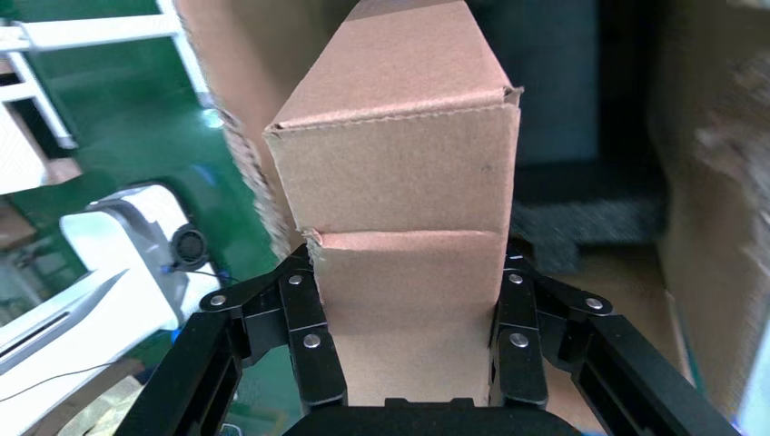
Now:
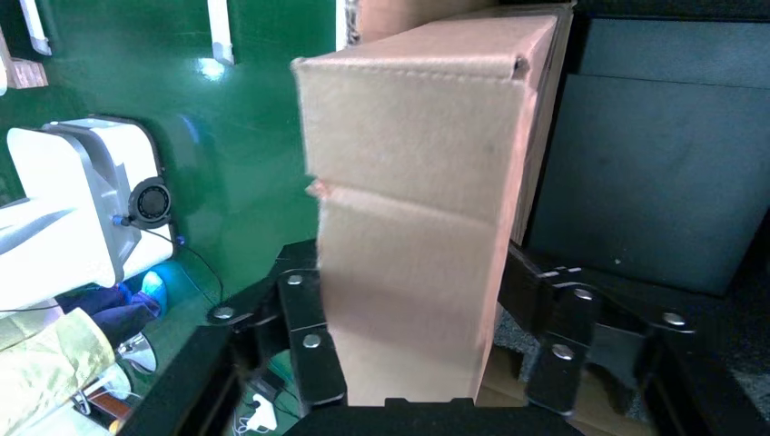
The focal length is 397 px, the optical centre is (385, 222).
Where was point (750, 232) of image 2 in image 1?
[594, 111]
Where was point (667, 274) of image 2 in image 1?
[554, 163]
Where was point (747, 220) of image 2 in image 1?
[587, 102]
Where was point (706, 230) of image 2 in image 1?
[564, 119]
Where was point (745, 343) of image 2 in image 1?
[601, 194]
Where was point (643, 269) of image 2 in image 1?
[536, 165]
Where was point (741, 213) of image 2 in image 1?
[581, 97]
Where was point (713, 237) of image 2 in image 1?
[571, 123]
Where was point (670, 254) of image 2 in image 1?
[549, 147]
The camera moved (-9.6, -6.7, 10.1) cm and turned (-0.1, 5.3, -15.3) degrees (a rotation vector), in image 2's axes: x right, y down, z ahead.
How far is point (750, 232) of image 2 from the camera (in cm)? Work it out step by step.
Same point in image 1: (594, 111)
Lens distortion: small
Corrected for the turn = (594, 111) rotated by (0.1, -5.3, 15.3) degrees = (570, 167)
Parallax in x = 570 - 750 = -180 px
Pixels from centre = 570 - 385 = 185 px
Depth = (focal length * move right - pixels from centre * move ahead) / parallax = (397 * (-9.6) - 185 * 10.1) / (-180) = (-3811.2 - 1868.5) / (-180) = -5679.7 / (-180) = 31.6 cm
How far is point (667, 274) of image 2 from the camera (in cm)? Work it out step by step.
Same point in image 1: (554, 163)
Lens distortion: small
Corrected for the turn = (554, 163) rotated by (0.1, -5.3, 15.3) degrees = (522, 205)
Parallax in x = 522 - 667 = -145 px
Pixels from centre = 522 - 385 = 137 px
Depth = (focal length * move right - pixels from centre * move ahead) / parallax = (397 * (-9.6) - 137 * 10.1) / (-145) = (-3811.2 - 1383.7) / (-145) = -5194.9 / (-145) = 35.8 cm
